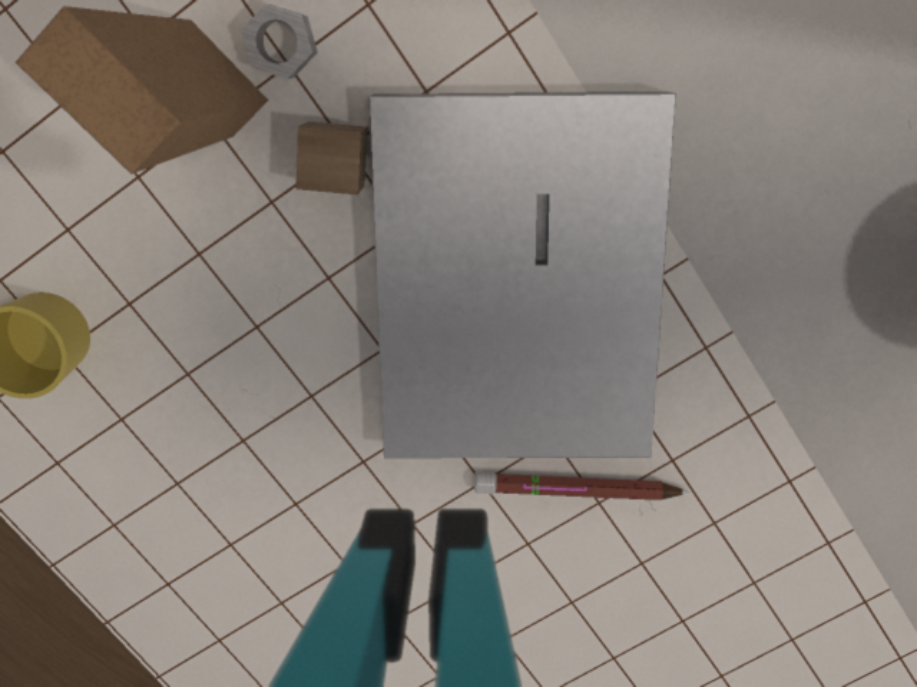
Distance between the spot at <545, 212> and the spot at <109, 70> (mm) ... 187 millimetres
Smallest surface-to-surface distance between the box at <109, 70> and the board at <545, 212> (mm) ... 45 millimetres
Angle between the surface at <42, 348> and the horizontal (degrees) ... 0°
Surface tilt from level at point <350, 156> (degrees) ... 0°
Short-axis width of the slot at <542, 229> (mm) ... 5 millimetres
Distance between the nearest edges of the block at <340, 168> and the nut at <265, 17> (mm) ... 19 millimetres
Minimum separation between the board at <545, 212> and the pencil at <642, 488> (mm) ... 15 millimetres
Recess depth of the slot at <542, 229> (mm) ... 10 millimetres
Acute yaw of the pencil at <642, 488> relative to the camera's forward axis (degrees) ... 90°
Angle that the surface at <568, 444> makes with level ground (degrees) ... 0°
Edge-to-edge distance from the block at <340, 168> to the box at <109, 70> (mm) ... 19 millimetres
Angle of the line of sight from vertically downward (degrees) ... 19°
